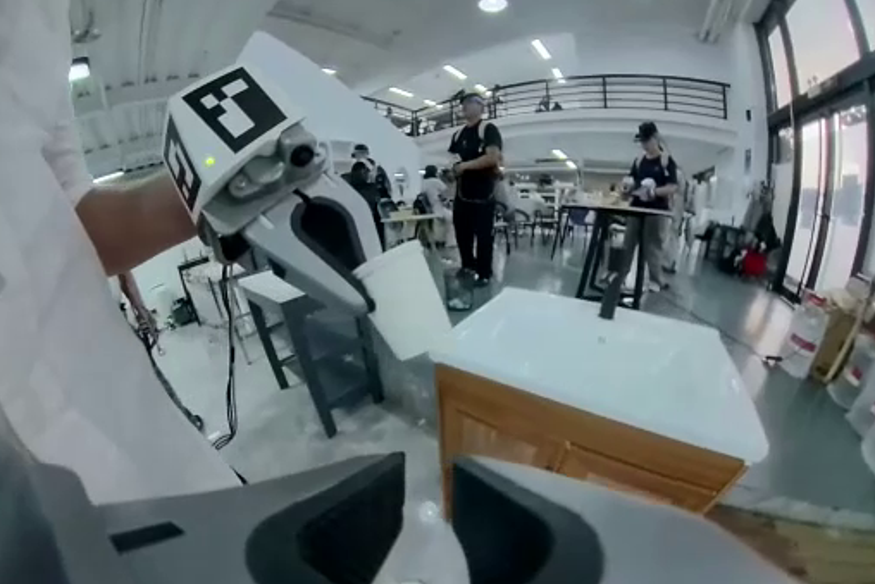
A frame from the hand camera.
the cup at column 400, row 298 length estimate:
3.4 inches
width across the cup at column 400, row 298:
2.3 inches
